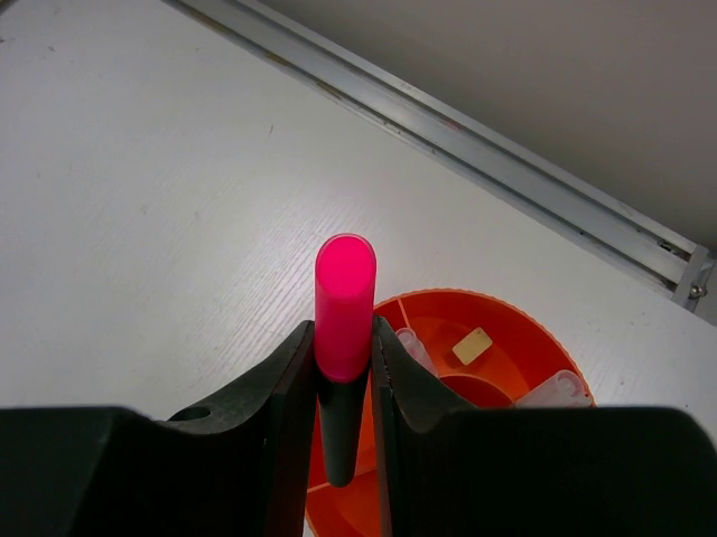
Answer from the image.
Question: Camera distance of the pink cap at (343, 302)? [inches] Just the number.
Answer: 4.3

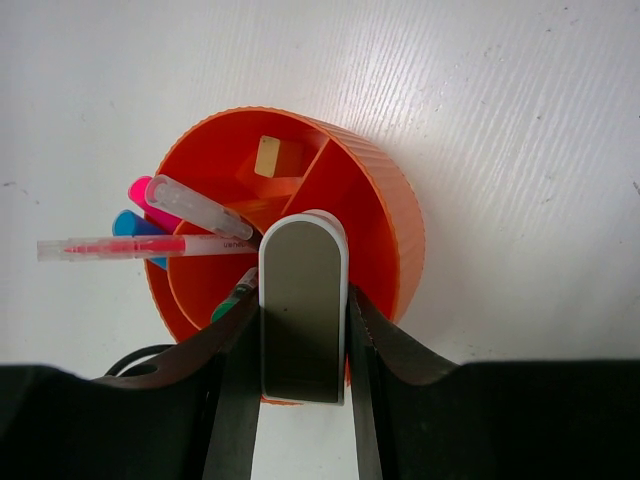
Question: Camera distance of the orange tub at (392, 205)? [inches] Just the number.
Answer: 6.6

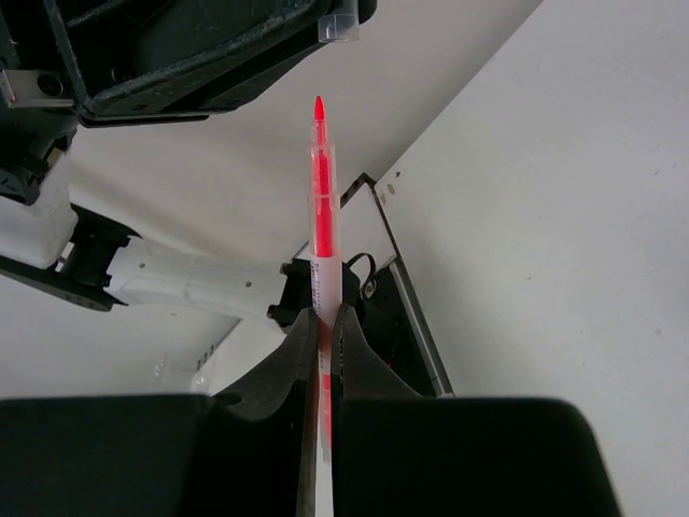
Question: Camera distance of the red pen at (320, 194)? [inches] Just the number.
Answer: 4.9

